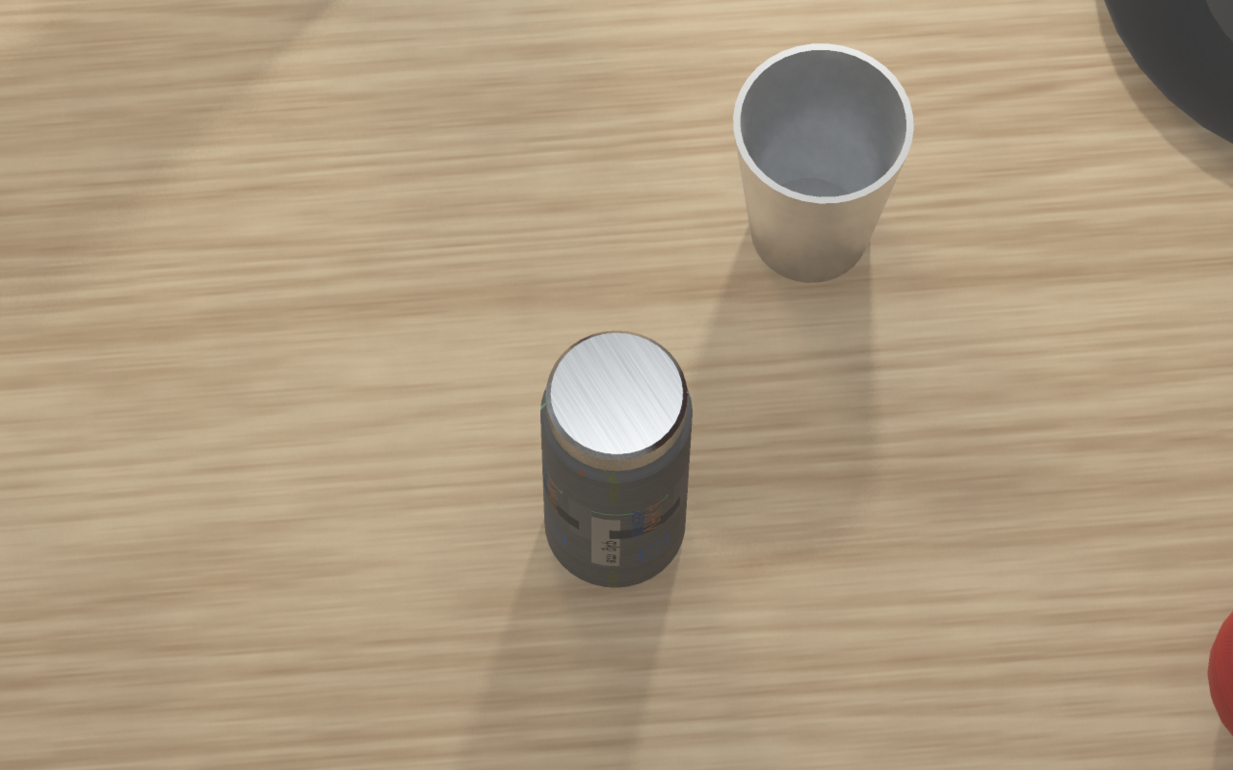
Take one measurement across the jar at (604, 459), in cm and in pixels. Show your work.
True span ≈ 5.9 cm
Endpoints: (542, 459), (689, 459)
Span in the image = 689 - 542 = 147 px
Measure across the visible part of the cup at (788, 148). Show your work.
True span ≈ 7.3 cm
Endpoints: (733, 125), (889, 193)
Span in the image = sqrt((889 - 733)^2 + (193 - 125)^2) = 170 px
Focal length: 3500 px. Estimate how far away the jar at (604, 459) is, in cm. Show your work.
Depth = focal length * true span / span in the image = 3500 * 5.9 / 147 = 140.5 cm
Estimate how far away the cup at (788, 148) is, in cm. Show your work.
Depth = focal length * true span / span in the image = 3500 * 7.3 / 170 = 150.3 cm
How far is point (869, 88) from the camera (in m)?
1.523
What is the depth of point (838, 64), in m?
1.520
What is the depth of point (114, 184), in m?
1.600
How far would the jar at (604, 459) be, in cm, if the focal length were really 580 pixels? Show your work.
Depth = focal length * true span / span in the image = 580 * 5.9 / 147 = 23.3 cm
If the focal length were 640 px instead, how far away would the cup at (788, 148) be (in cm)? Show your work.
Depth = focal length * true span / span in the image = 640 * 7.3 / 170 = 27.5 cm
